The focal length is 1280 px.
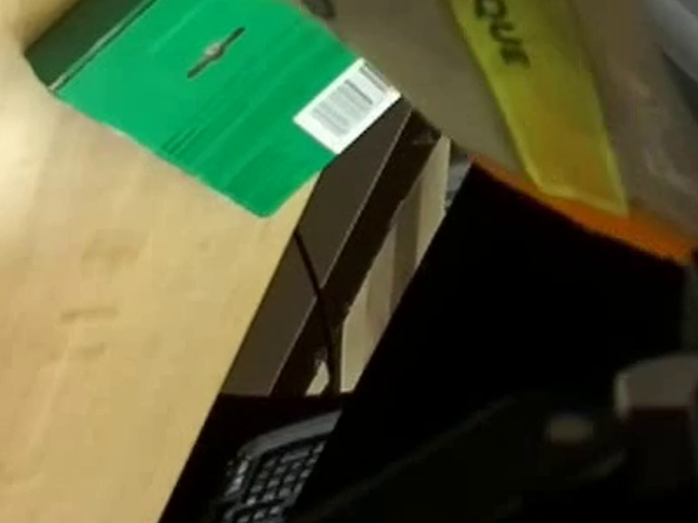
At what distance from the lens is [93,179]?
47.5 cm

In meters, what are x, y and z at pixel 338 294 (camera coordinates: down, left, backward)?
(0.045, 0.011, -1.796)

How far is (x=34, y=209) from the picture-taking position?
470 millimetres

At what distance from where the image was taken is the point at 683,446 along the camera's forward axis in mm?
121

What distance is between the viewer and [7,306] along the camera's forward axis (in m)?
0.501

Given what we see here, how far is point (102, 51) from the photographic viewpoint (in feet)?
1.319

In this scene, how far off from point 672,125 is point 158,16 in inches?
10.81

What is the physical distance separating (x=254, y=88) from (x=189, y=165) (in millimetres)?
37

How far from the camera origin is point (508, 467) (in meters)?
0.113

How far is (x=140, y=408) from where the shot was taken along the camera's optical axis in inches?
23.77

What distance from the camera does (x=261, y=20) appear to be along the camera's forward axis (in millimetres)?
427

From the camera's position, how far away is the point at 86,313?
0.530m

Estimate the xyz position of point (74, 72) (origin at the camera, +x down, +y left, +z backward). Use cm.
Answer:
(-5.8, 8.2, -40.4)

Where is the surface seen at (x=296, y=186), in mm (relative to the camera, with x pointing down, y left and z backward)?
(-30, 19, -505)
